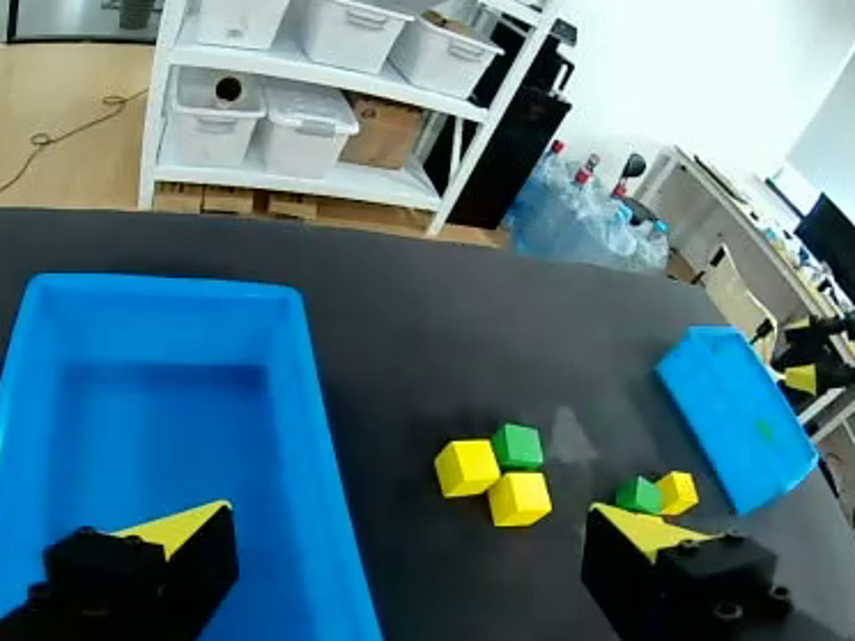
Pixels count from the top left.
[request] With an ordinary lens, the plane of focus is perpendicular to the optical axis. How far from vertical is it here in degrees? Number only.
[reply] 39
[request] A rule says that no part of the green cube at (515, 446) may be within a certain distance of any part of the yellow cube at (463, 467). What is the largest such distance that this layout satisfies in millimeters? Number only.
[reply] 14
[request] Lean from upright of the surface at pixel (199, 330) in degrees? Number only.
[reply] 0
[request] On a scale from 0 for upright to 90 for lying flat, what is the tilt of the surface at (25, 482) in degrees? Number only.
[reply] 5
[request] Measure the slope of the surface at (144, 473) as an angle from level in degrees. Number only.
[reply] 0
